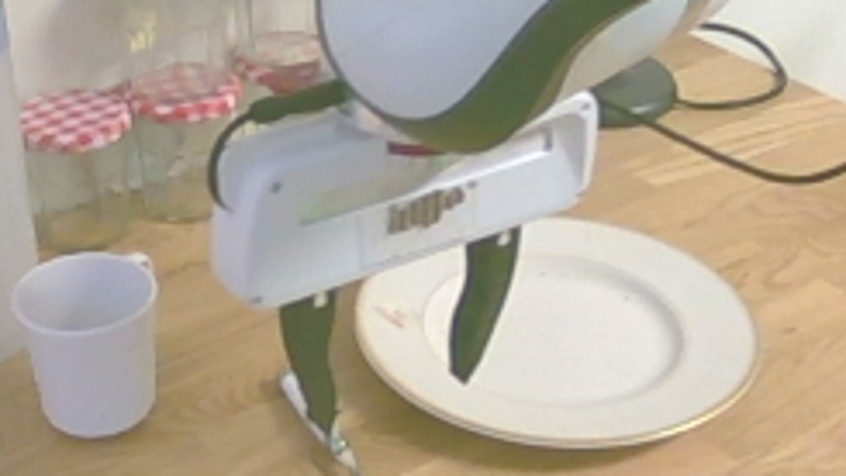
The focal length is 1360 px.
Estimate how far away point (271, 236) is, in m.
0.599
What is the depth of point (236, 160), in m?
0.585
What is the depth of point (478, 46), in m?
0.423
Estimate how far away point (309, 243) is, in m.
0.613
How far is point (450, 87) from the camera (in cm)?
43.5
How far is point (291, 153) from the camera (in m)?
0.581
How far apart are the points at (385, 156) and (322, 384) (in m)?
0.128
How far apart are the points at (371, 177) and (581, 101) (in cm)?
11.1
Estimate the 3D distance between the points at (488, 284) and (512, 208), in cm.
4.9
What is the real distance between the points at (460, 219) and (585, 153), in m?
0.072
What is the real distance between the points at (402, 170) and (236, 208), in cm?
8.3
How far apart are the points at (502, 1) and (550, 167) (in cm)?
25.9
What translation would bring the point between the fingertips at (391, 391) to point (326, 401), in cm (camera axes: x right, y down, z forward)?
-3.6, 0.5, -3.8
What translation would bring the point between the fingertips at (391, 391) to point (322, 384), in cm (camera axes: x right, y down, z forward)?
-3.8, -0.4, -4.7
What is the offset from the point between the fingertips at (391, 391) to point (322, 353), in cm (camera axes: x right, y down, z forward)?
-3.8, -1.9, -5.9
